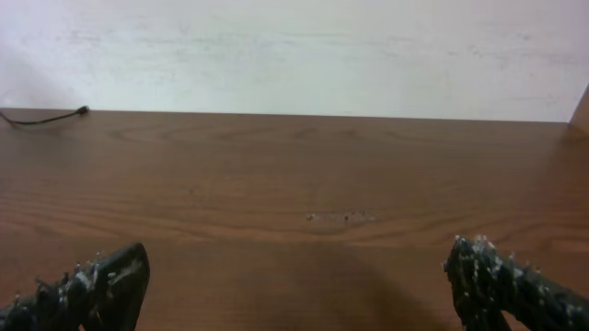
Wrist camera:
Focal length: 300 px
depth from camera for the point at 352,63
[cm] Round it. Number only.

56

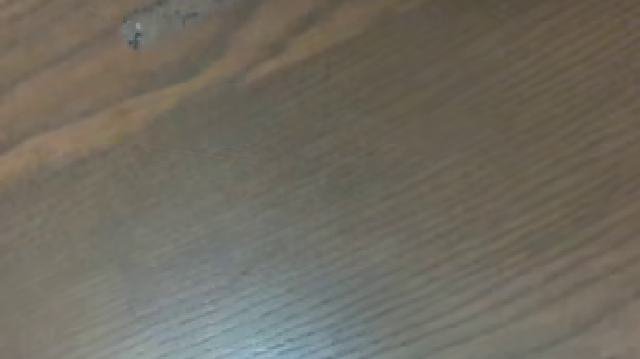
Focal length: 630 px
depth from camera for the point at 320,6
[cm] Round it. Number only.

29

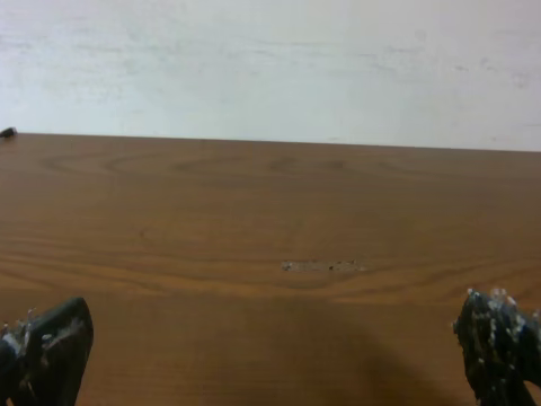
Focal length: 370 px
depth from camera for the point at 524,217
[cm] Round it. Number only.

45

